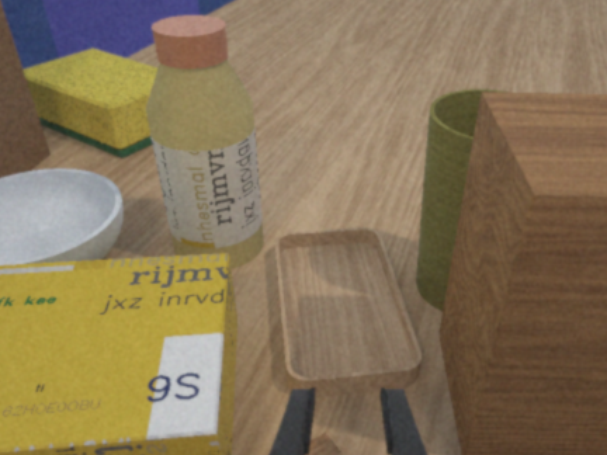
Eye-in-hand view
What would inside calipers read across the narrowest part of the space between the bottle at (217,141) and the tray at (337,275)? Approximately 0.01 m.
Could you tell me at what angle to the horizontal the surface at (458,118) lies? Approximately 88°.
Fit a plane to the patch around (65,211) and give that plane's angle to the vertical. Approximately 41°.
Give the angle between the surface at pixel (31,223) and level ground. Approximately 43°.
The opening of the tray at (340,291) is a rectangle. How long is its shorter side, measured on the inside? Approximately 0.05 m.
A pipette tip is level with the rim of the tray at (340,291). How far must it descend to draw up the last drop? Approximately 0.01 m.
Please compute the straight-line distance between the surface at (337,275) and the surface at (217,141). Approximately 0.09 m.
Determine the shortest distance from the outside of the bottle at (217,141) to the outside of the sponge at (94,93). Approximately 0.10 m.
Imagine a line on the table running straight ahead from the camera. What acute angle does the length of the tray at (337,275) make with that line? Approximately 4°.
